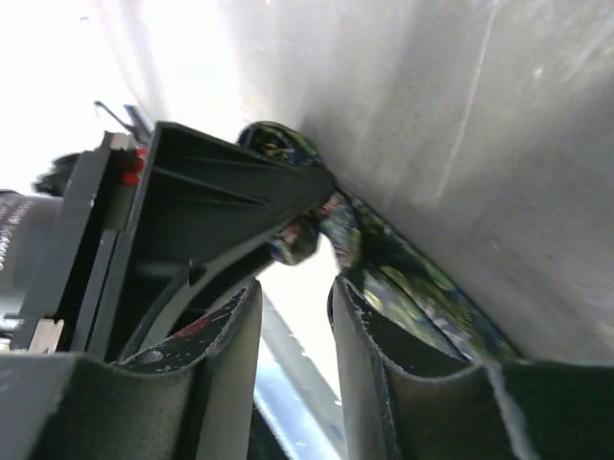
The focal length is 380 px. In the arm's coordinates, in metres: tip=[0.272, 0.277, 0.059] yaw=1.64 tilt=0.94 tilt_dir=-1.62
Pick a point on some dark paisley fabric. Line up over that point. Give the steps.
Dark paisley fabric: pixel (406, 287)
Spot straight below the gripper: (368, 243)
Error right in the image: about 0.022 m
Error up in the image: about -0.012 m
Image right, in the arm's axes = (cos(yaw), sin(yaw)) = (cos(1.64), sin(1.64)) = (-0.069, 0.998)
Image up, in the arm's axes = (-sin(yaw), cos(yaw)) = (-0.998, -0.069)
Move = error right * image right + error up * image up = 0.022 * (-0.069, 0.998) + (-0.012) * (-0.998, -0.069) = (0.010, 0.023) m
Goal = tip + move = (0.272, 0.277) + (0.010, 0.023) = (0.282, 0.300) m
Length of the move = sqrt(0.010^2 + 0.023^2) = 0.025 m
Lined up before the move (within 0.02 m)? 0.025 >= 0.02, so no
